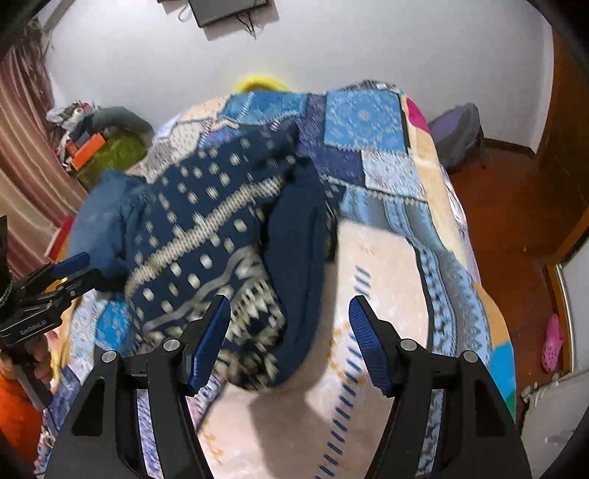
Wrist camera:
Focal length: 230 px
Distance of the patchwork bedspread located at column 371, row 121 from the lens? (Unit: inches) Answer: 18.3 inches.
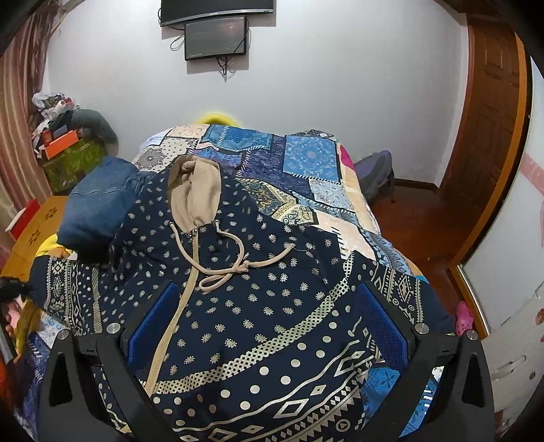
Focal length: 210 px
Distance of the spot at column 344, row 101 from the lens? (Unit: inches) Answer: 48.8 inches.
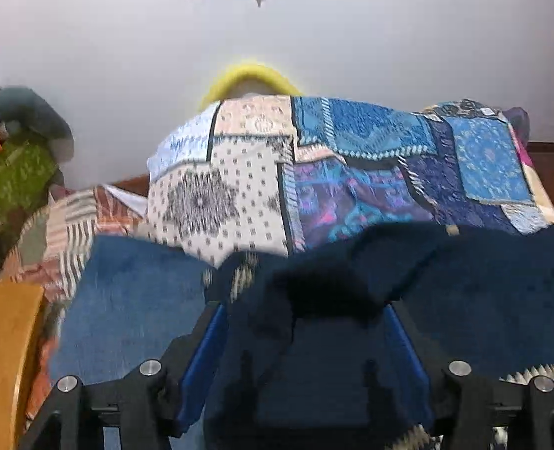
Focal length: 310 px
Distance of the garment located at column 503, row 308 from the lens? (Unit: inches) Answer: 7.5 inches.
